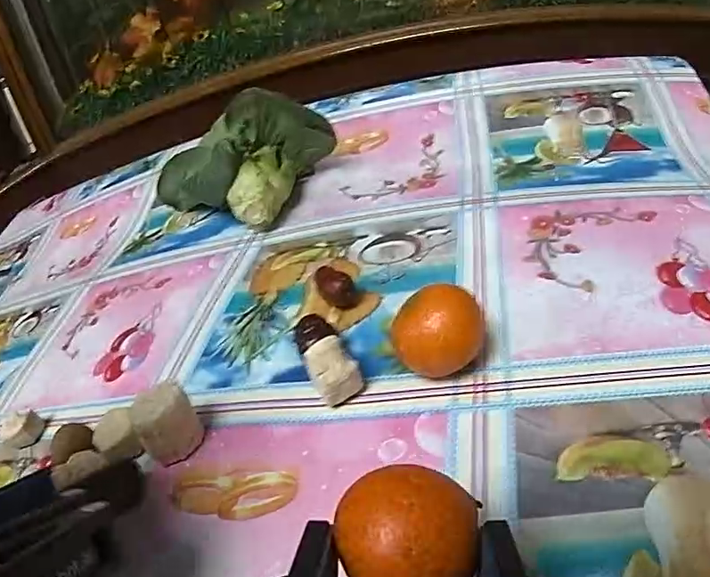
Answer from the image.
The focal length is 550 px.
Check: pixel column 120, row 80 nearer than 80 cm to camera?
no

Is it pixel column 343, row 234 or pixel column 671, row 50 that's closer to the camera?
pixel column 343, row 234

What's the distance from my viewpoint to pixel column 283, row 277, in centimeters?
29.7 cm

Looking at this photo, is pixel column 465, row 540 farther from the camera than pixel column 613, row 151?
no

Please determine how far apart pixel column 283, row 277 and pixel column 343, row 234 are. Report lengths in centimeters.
4.6 cm

